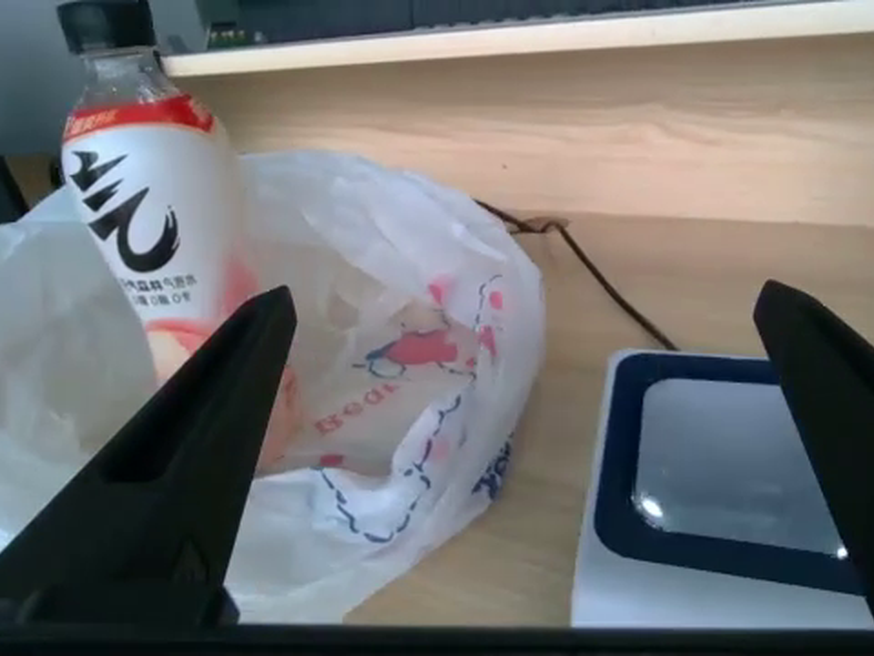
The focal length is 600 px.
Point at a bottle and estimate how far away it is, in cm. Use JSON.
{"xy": [150, 157], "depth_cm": 22.9}
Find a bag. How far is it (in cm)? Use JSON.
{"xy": [408, 274], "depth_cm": 40.0}
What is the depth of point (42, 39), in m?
0.58
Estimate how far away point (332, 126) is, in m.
0.65
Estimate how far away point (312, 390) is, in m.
0.36
